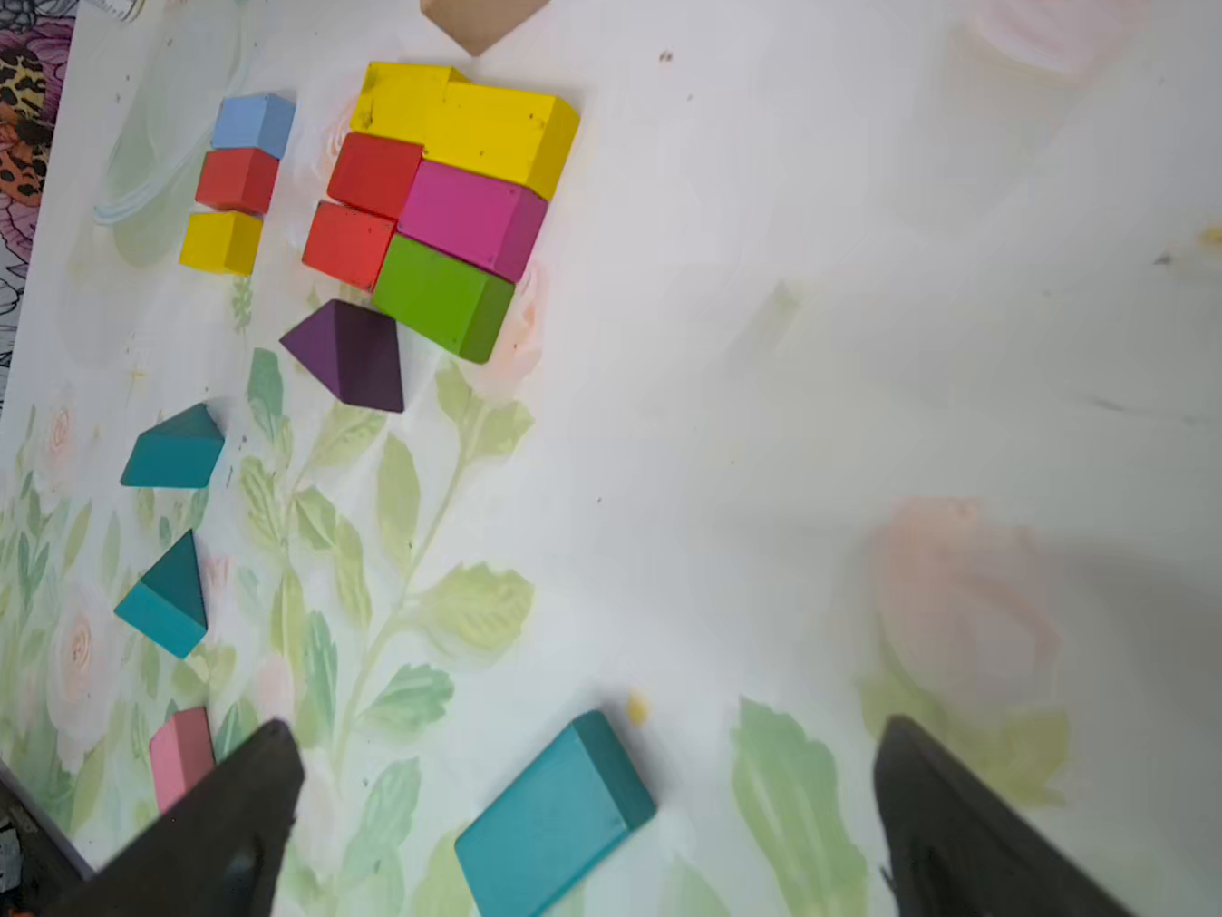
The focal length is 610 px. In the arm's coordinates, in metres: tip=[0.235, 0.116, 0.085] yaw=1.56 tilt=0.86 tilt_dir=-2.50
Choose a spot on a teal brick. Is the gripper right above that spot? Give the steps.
Teal brick: pixel (547, 819)
Where the gripper would land: (763, 656)
Offset right in the picture ≈ -0.058 m
Offset up in the picture ≈ -0.045 m
Picture right, in the arm's axes = (cos(yaw), sin(yaw)) = (cos(1.56), sin(1.56)) = (0.011, 1.000)
Picture up, in the arm's axes = (-sin(yaw), cos(yaw)) = (-1.000, 0.011)
Move = offset right * picture right + offset up * picture up = -0.058 * (0.011, 1.000) + (-0.045) * (-1.000, 0.011) = (0.044, -0.058) m
New position = tip + move = (0.235, 0.116) + (0.044, -0.058) = (0.279, 0.058) m
Distance to move = sqrt(0.044^2 + (-0.058)^2) = 0.073 m
Lined up (within 0.02 m)? 0.073 >= 0.02, so no
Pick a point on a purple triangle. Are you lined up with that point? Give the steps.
Purple triangle: pixel (348, 356)
Where the gripper would land: (763, 656)
Offset right in the picture ≈ -0.154 m
Offset up in the picture ≈ 0.091 m
Picture right, in the arm's axes = (cos(yaw), sin(yaw)) = (cos(1.56), sin(1.56)) = (0.011, 1.000)
Picture up, in the arm's axes = (-sin(yaw), cos(yaw)) = (-1.000, 0.011)
Move = offset right * picture right + offset up * picture up = -0.154 * (0.011, 1.000) + 0.091 * (-1.000, 0.011) = (-0.093, -0.153) m
New position = tip + move = (0.235, 0.116) + (-0.093, -0.153) = (0.142, -0.037) m
Distance to move = sqrt((-0.093)^2 + (-0.153)^2) = 0.179 m
Lined up (within 0.02 m)? 0.179 >= 0.02, so no
